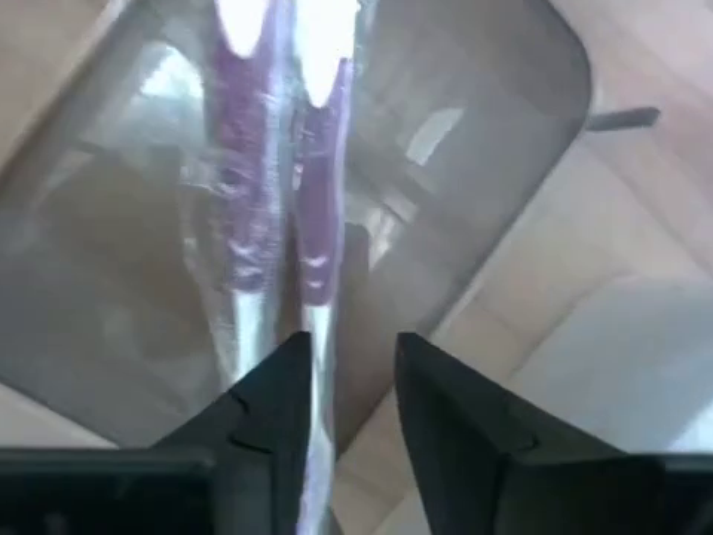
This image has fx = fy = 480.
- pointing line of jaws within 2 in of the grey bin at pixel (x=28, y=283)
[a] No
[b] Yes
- a
